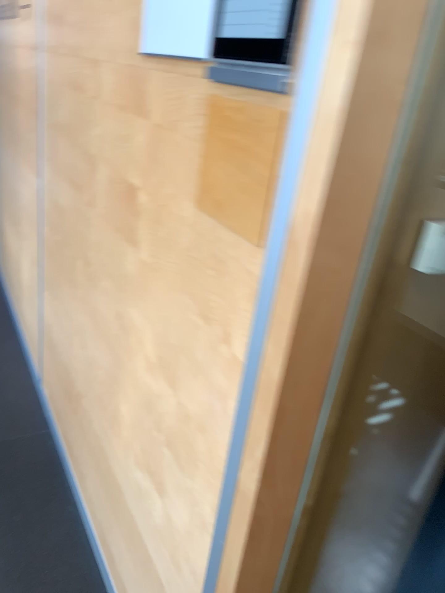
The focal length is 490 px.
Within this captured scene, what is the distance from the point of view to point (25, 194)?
2.36 meters

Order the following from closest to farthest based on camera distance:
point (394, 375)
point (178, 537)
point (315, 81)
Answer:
point (315, 81) < point (394, 375) < point (178, 537)

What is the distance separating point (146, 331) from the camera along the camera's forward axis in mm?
1125

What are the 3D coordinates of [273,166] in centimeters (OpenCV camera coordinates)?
(7, -17, 67)

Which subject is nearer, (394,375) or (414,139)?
(414,139)

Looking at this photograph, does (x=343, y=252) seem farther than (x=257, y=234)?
No

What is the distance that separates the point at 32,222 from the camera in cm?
238

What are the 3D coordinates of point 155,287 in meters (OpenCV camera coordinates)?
(-0.14, -0.01, 1.06)

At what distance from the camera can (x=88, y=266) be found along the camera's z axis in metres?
1.49

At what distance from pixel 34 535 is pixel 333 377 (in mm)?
1492

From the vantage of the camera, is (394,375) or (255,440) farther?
(394,375)

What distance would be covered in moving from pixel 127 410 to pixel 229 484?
0.53 metres

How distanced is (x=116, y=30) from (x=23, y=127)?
125cm

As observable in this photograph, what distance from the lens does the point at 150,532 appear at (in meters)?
1.21

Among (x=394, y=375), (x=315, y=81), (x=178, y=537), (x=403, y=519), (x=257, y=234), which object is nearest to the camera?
(x=315, y=81)

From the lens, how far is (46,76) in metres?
1.73

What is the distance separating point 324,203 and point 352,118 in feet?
0.34

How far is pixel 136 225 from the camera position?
1.14 m

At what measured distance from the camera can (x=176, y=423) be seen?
1.02m

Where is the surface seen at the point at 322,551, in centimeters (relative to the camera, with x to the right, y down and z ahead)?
(21, 55, 104)

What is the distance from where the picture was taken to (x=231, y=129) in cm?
75

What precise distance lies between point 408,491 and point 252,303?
29.6 inches

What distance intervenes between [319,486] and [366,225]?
0.53 meters
